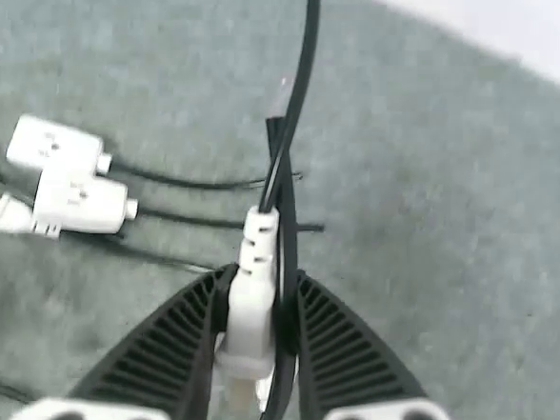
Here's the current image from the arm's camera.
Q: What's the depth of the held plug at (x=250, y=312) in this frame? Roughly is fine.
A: Roughly 0.11 m.
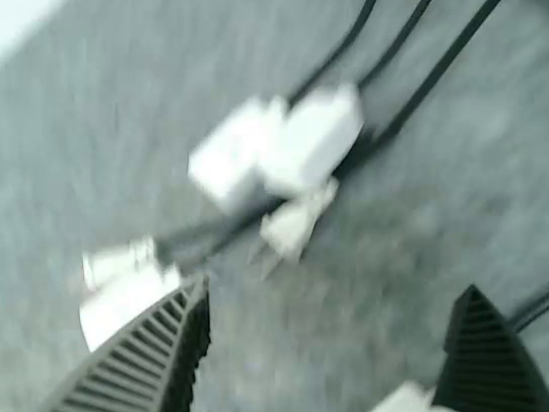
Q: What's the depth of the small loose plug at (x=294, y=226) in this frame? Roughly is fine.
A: Roughly 0.21 m.
